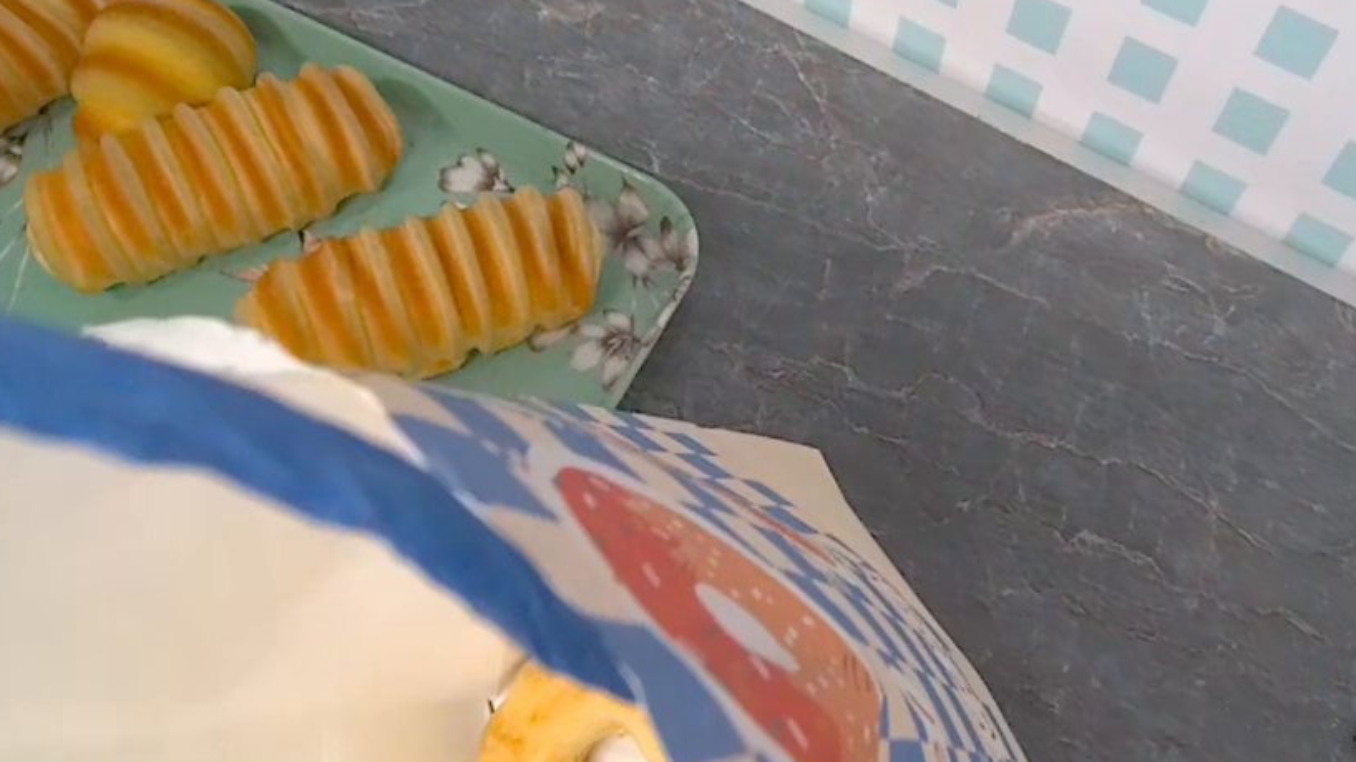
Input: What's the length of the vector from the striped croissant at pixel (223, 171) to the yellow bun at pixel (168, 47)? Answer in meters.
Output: About 0.072 meters apart.
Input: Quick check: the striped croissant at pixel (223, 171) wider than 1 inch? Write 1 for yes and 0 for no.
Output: 1
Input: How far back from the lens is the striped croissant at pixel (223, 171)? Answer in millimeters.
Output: About 467 millimeters.
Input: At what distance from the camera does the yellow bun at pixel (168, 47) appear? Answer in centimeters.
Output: 49.4 centimeters or so.
